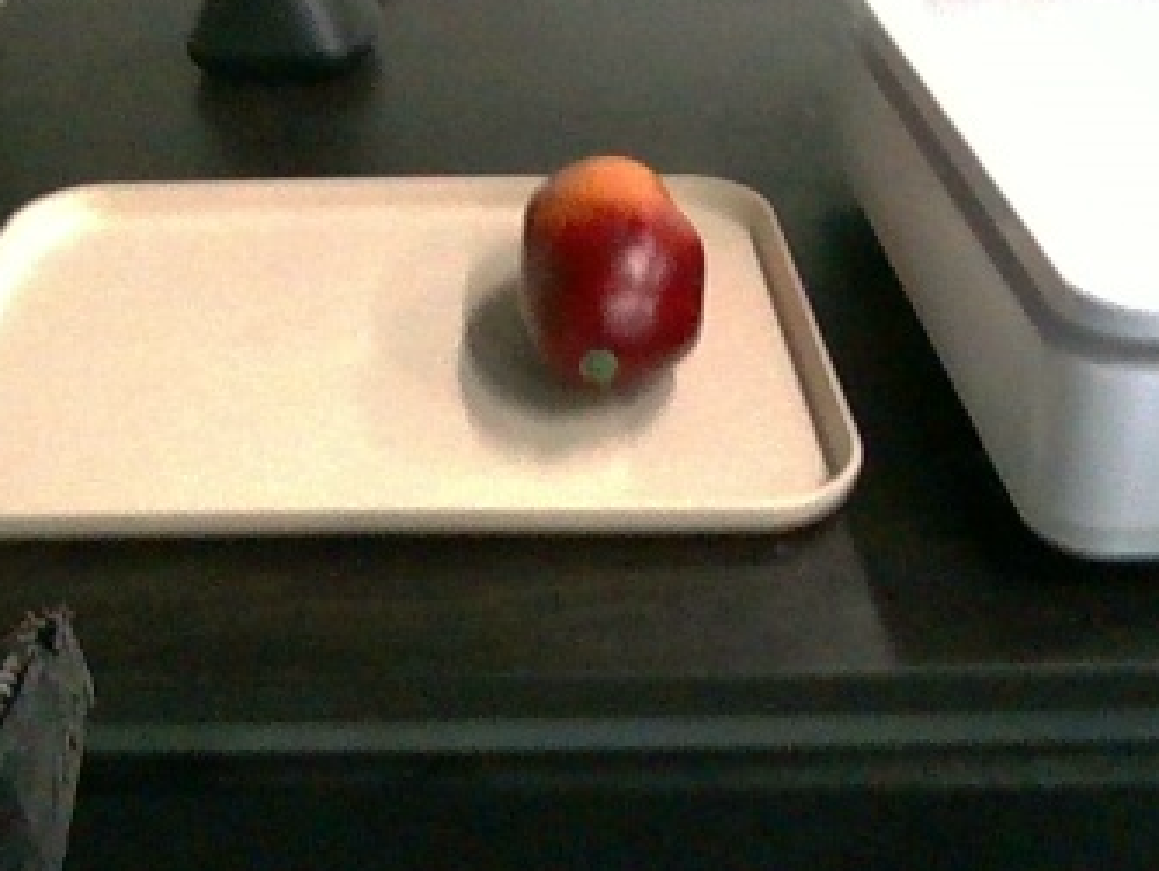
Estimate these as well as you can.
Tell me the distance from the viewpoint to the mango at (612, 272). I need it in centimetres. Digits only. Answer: 42.6
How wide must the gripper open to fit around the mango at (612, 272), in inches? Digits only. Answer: 2.3
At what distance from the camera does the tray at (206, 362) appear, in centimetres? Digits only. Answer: 48.0
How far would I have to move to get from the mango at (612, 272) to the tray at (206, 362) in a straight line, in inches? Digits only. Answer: 5.9
